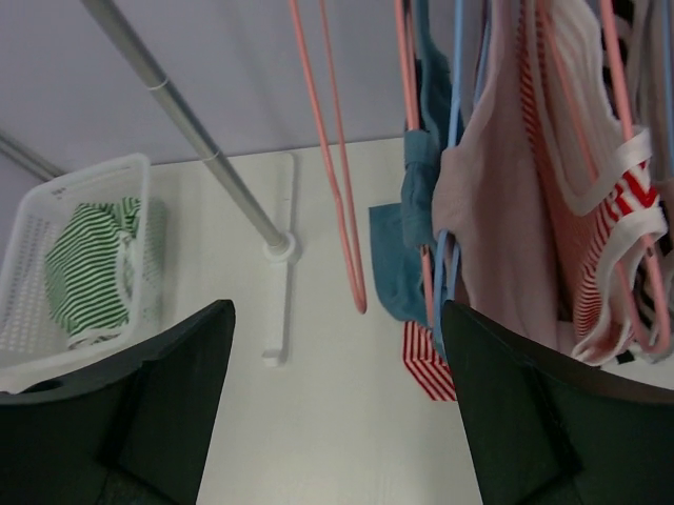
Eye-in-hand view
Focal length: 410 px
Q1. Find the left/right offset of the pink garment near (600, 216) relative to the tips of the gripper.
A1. right: 6.1 in

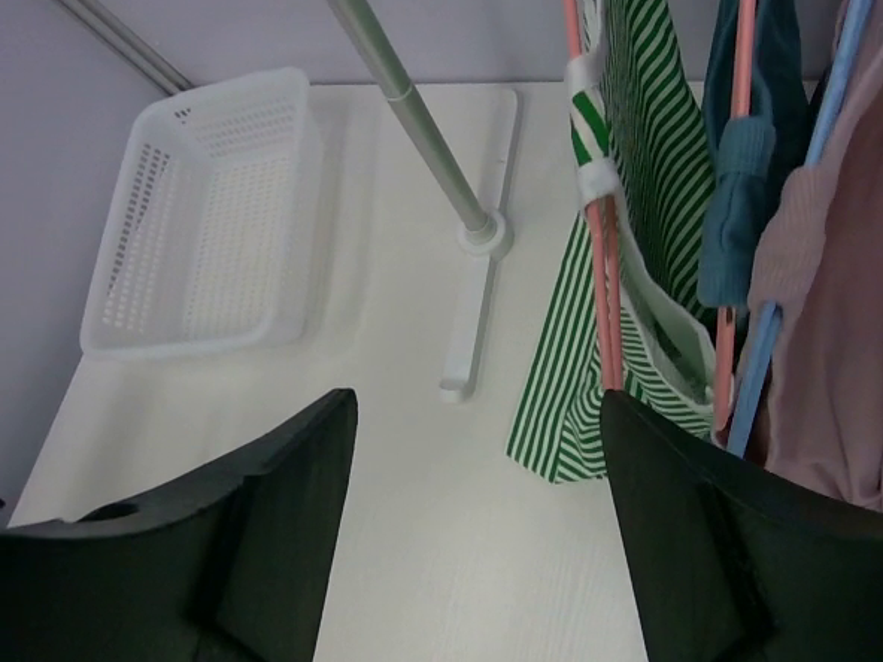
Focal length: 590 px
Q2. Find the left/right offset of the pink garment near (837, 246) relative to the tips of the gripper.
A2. right: 9.7 in

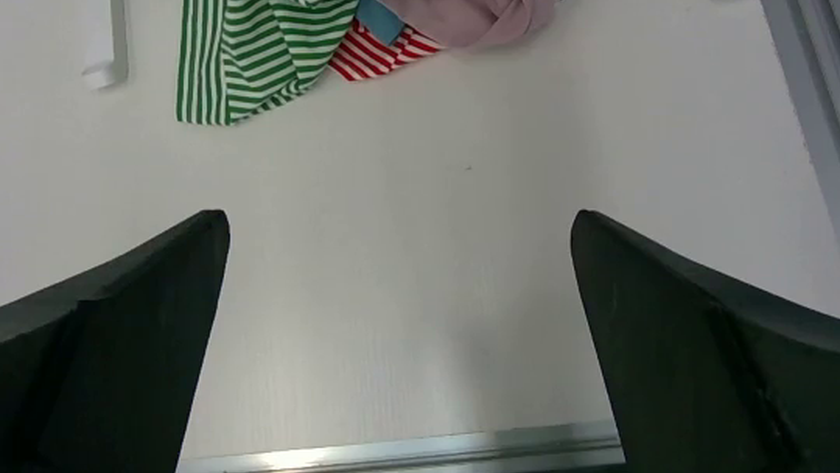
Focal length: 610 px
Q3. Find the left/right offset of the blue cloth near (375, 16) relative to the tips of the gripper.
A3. left: 0.7 in

